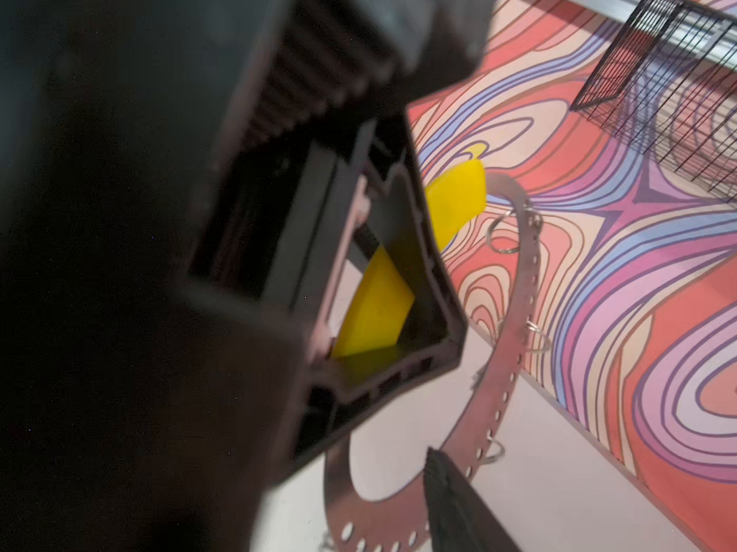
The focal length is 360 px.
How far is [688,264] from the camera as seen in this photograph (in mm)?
482

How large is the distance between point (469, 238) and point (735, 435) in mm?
411

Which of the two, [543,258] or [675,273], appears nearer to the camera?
[675,273]

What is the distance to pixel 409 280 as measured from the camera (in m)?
0.09

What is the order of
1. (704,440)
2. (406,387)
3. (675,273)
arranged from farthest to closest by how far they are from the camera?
(704,440), (675,273), (406,387)

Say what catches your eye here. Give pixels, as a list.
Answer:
- keyring (515, 333)

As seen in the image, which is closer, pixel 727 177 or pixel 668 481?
pixel 727 177

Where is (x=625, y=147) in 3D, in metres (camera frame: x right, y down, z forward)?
(0.324, -0.154, 0.484)

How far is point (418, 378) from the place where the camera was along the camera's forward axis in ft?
0.30

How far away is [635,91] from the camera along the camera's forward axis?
458 mm

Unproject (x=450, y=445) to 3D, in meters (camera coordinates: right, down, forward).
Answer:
(0.029, 0.058, 0.137)

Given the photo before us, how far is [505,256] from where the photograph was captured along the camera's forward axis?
0.63 meters

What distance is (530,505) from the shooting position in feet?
1.61

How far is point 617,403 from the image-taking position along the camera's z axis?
0.59m

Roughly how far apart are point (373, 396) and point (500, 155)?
0.59 metres

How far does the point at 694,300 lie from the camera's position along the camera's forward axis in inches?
19.25

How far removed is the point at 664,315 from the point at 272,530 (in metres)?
0.55

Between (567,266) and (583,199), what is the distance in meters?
0.10
